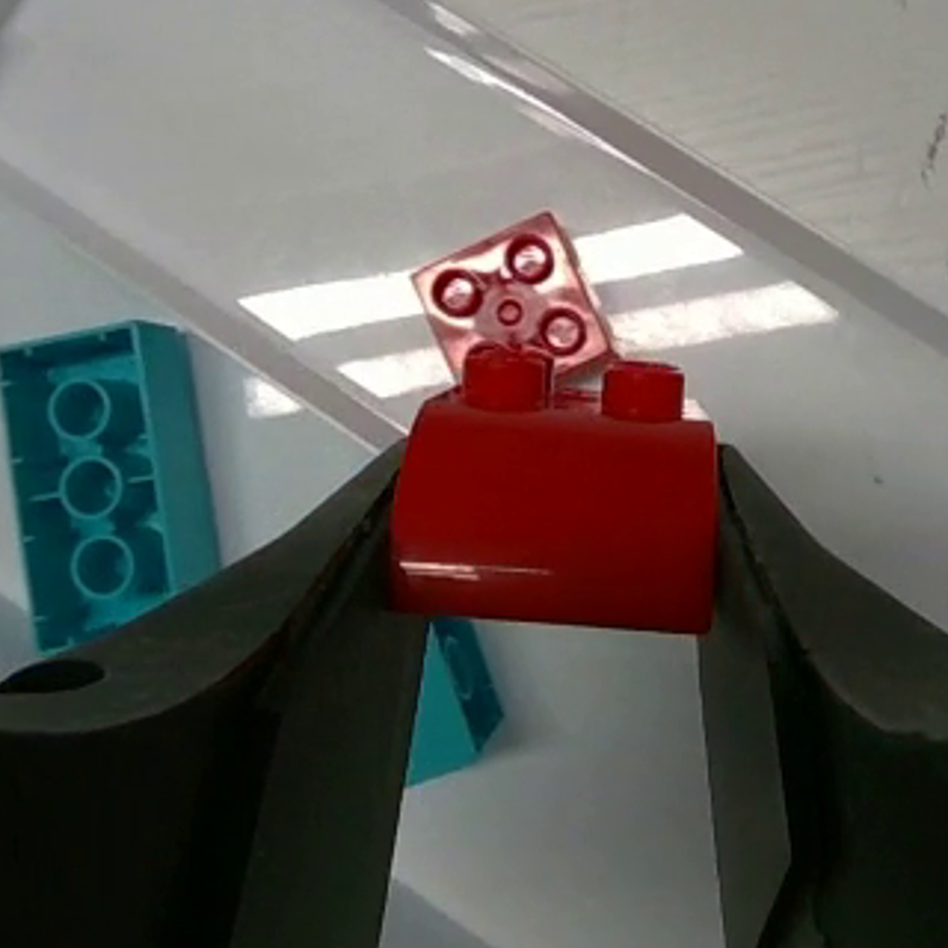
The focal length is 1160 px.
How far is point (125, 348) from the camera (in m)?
0.240
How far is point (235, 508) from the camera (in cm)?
25.2
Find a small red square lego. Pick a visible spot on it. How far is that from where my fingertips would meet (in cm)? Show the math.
Where the fingertips would meet: pixel (564, 473), depth ~ 14.9 cm
Small red square lego: pixel (511, 288), depth ~ 24.0 cm
Ahead = object depth - fingertip depth = 24.0 - 14.9 = 9.1 cm
Right of the fingertips ~ -1.5 cm
Down from the fingertips ~ -2.8 cm
Straight-line distance = sqrt(ahead**2 + right**2 + down**2) = sqrt(9.1**2 + (-1.5)**2 + (-2.8)**2) = 9.6 cm
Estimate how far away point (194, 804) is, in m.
0.062
